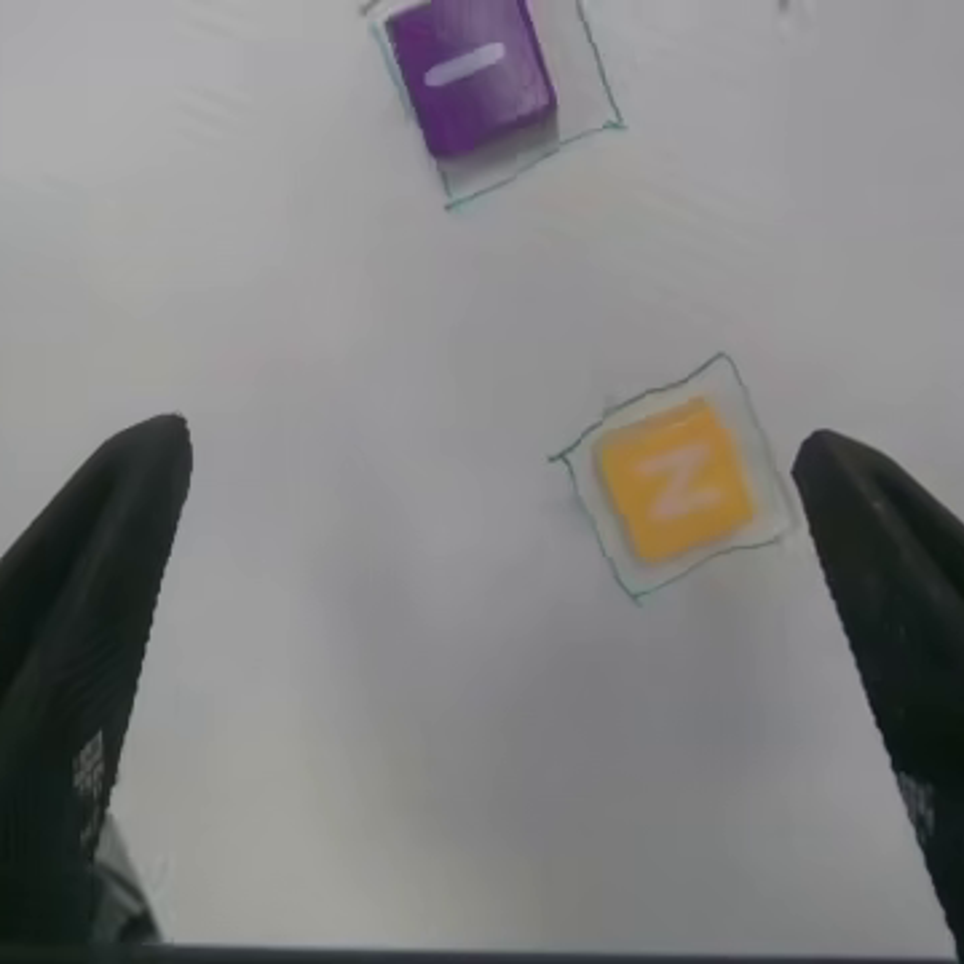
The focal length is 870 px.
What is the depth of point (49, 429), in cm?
23.7
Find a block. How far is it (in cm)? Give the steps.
Location: (469, 57)
Endpoints: (409, 90), (539, 47)
Size in the image = √((539 − 409)² + (90 − 47)²) = 137 px
Real size ≈ 2.9 cm
Depth = focal length × real size ÷ size in the image = 870 × 2.9 ÷ 137 = 18.4 cm
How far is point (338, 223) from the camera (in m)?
0.213
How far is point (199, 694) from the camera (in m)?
0.258
